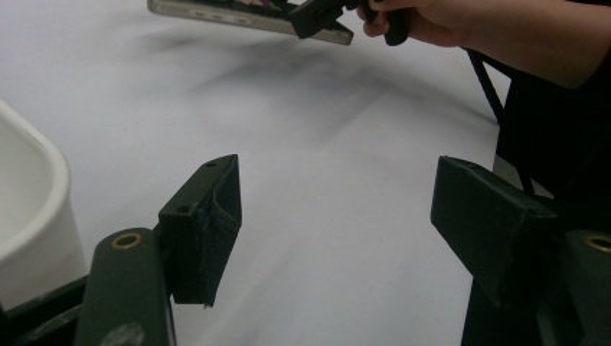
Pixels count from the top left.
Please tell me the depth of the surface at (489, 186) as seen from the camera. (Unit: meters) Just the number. 0.080
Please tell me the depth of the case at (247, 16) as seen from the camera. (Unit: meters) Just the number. 0.236
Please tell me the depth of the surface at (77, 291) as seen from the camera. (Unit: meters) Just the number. 0.060
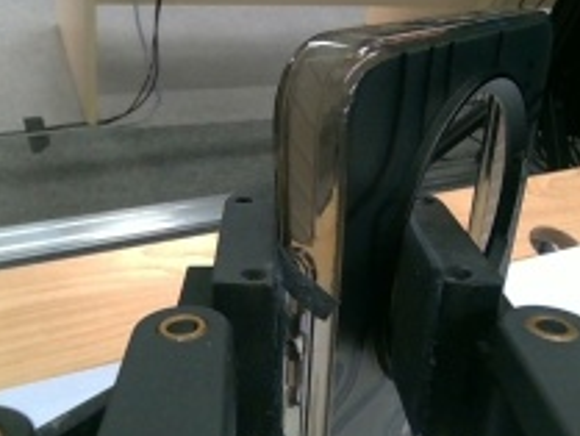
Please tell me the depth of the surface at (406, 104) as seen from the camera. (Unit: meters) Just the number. 0.084
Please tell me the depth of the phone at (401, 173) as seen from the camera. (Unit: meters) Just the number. 0.088
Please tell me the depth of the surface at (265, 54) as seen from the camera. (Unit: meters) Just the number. 2.018
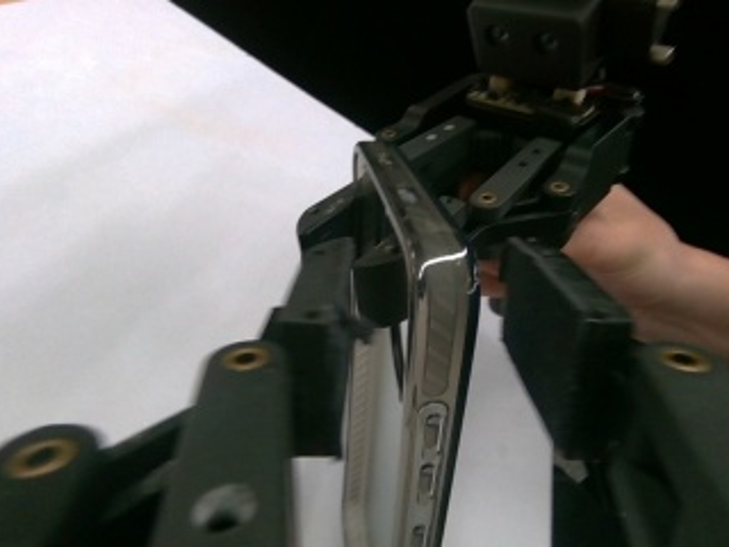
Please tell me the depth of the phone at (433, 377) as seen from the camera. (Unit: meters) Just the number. 0.078
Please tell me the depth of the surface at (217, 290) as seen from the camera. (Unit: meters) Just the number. 0.291
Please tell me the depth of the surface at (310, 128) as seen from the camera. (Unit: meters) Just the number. 0.445
